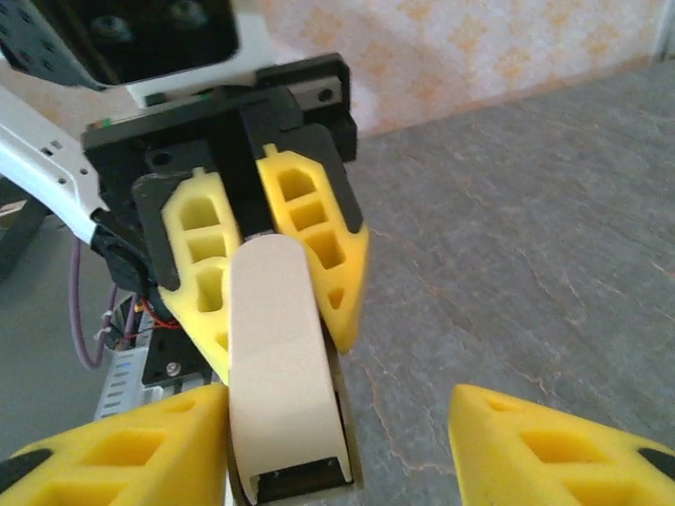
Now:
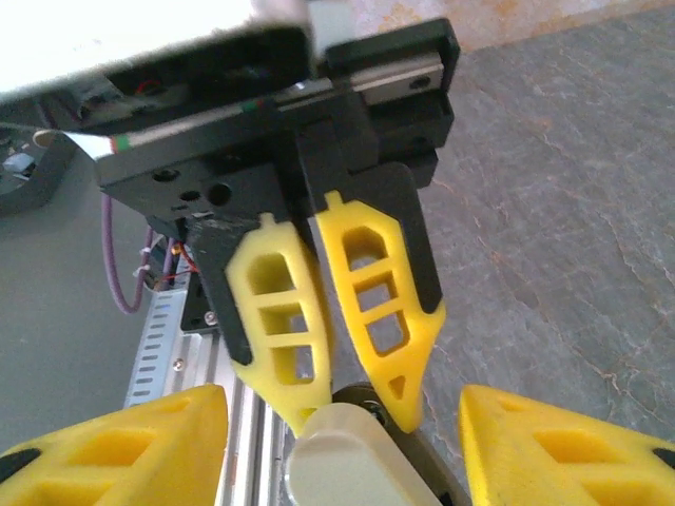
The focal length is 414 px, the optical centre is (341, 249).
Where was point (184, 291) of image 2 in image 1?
[145, 348]
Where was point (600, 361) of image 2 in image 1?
[528, 368]
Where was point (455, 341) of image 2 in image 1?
[402, 366]
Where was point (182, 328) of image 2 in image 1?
[144, 382]
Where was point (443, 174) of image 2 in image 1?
[384, 226]
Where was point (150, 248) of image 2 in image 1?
[112, 311]
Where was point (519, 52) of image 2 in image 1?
[440, 127]
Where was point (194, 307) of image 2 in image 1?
[155, 360]
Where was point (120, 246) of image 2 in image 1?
[81, 313]
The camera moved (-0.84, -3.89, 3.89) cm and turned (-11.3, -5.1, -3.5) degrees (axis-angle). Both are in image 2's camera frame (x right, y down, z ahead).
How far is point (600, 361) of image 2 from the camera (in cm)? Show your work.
Match in image 1: (528, 368)
Lens distortion: small
Corrected for the turn = (528, 368) rotated by (11.3, 5.1, 3.5) degrees = (561, 299)
Shift in y = 299 - 361 = -62 px
Pixels from centre = 299 - 249 = 50 px
Depth = (focal length × move down - pixels from centre × move ahead) / shift = (414 × (-3.89) - 50 × 3.89) / (-62) = (-1610.46 - 194.5) / (-62) = -1804.96 / (-62) = 29.1 cm
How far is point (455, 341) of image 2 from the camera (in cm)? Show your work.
Match in image 1: (402, 366)
Lens distortion: small
Corrected for the turn = (402, 366) rotated by (11.3, 5.1, 3.5) degrees = (433, 287)
Shift in y = 287 - 341 = -54 px
Pixels from centre = 287 - 249 = 38 px
Depth = (focal length × move down - pixels from centre × move ahead) / shift = (414 × (-3.89) - 38 × 3.89) / (-54) = (-1610.46 - 147.82) / (-54) = -1758.28 / (-54) = 32.6 cm
